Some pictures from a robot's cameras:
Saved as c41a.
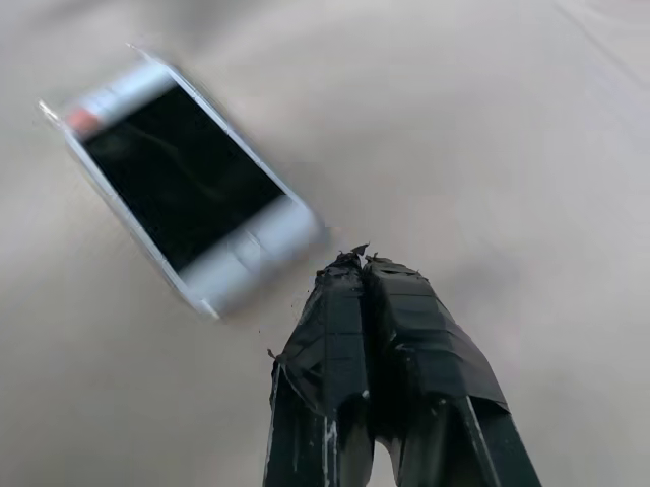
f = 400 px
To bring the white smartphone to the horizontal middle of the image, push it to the right.
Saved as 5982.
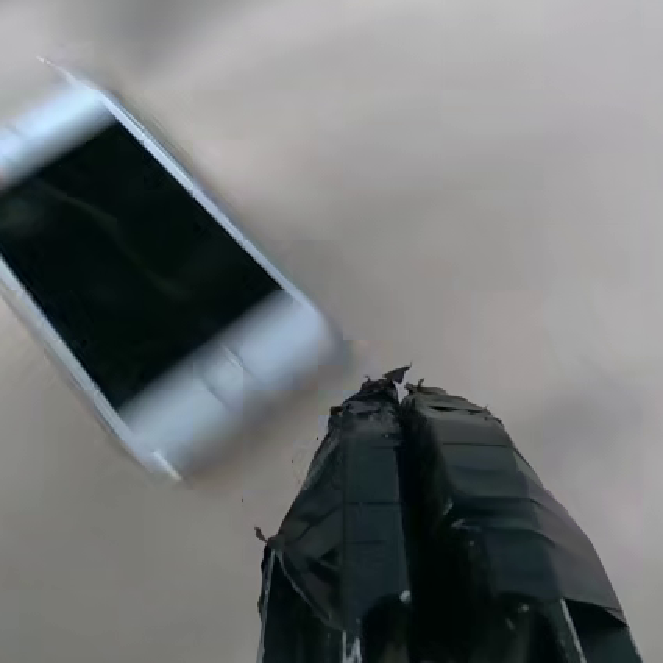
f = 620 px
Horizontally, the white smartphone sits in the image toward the left.
